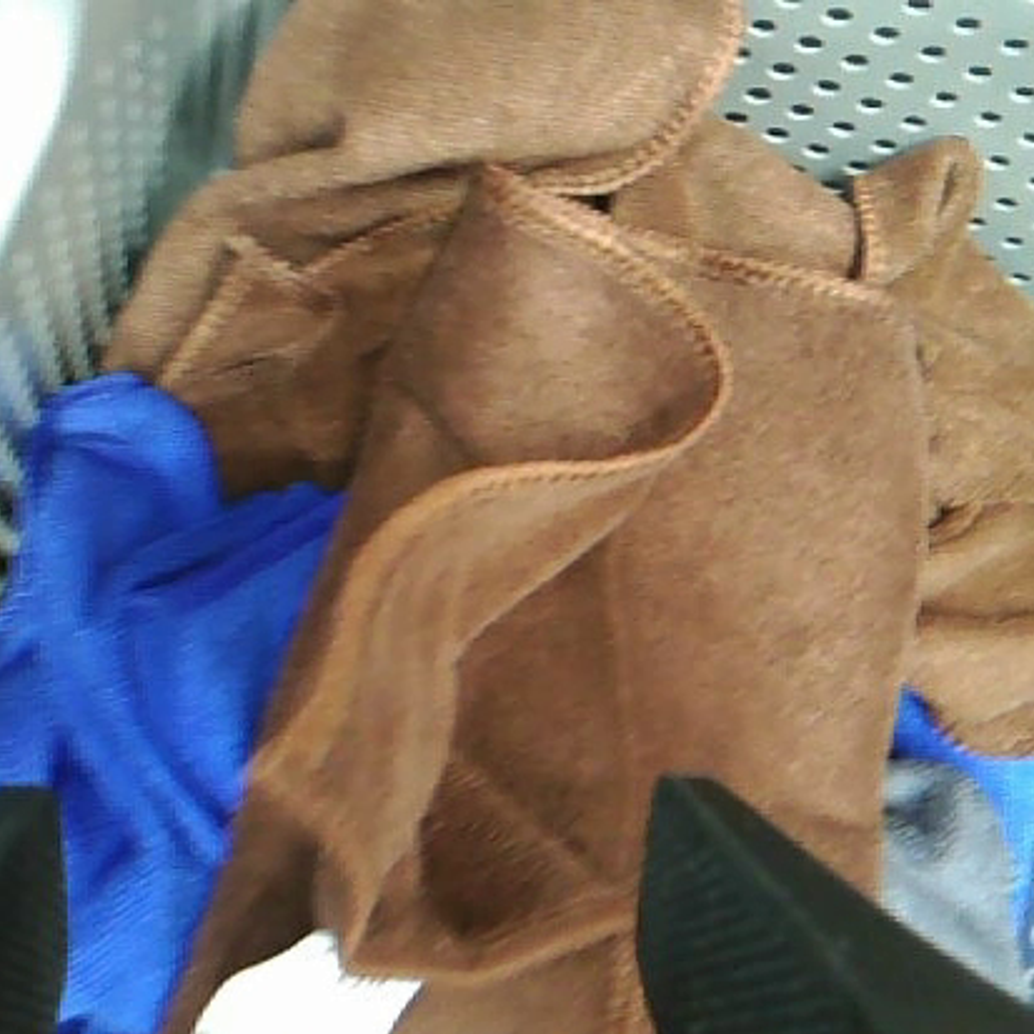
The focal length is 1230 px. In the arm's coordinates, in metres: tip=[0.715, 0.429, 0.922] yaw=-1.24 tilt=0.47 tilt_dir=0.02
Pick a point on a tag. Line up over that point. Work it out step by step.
Tag: at (304, 1017)
Going straight down, the gripper lands at: (304, 827)
Error right in the image ~ 0.007 m
Error up in the image ~ -0.035 m
Image right, in the arm's axes = (cos(yaw), sin(yaw)) = (cos(-1.24), sin(-1.24)) = (0.325, -0.946)
Image up, in the arm's axes = (-sin(yaw), cos(yaw)) = (0.946, 0.325)
Move = error right * image right + error up * image up = 0.007 * (0.325, -0.946) + (-0.035) * (0.946, 0.325) = (-0.031, -0.018) m
Goal = tip + move = (0.715, 0.429) + (-0.031, -0.018) = (0.684, 0.411) m
Length of the move = sqrt((-0.031)**2 + (-0.018)**2) = 0.036 m
Lined up already (within 0.02 m)? 0.036 >= 0.02, so no
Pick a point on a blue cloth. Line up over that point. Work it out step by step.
Blue cloth: at (128, 677)
Going straight down, the gripper lands at: (304, 827)
Error right in the image ~ -0.022 m
Error up in the image ~ 0.017 m
Image right, in the arm's axes = (cos(yaw), sin(yaw)) = (cos(-1.24), sin(-1.24)) = (0.325, -0.946)
Image up, in the arm's axes = (-sin(yaw), cos(yaw)) = (0.946, 0.325)
Move = error right * image right + error up * image up = -0.022 * (0.325, -0.946) + 0.017 * (0.946, 0.325) = (0.009, 0.026) m
Goal = tip + move = (0.715, 0.429) + (0.009, 0.026) = (0.724, 0.455) m
Length of the move = sqrt(0.009**2 + 0.026**2) = 0.028 m
Lined up already (within 0.02 m)? 0.028 >= 0.02, so no
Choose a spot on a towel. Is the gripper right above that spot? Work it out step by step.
Towel: at (604, 574)
Going straight down, the gripper lands at: (304, 827)
Error right in the image ~ 0.074 m
Error up in the image ~ 0.038 m
Image right, in the arm's axes = (cos(yaw), sin(yaw)) = (cos(-1.24), sin(-1.24)) = (0.325, -0.946)
Image up, in the arm's axes = (-sin(yaw), cos(yaw)) = (0.946, 0.325)
Move = error right * image right + error up * image up = 0.074 * (0.325, -0.946) + 0.038 * (0.946, 0.325) = (0.060, -0.058) m
Goal = tip + move = (0.715, 0.429) + (0.060, -0.058) = (0.775, 0.371) m
Length of the move = sqrt(0.060**2 + (-0.058)**2) = 0.083 m
Lined up (within 0.02 m)? 0.083 >= 0.02, so no
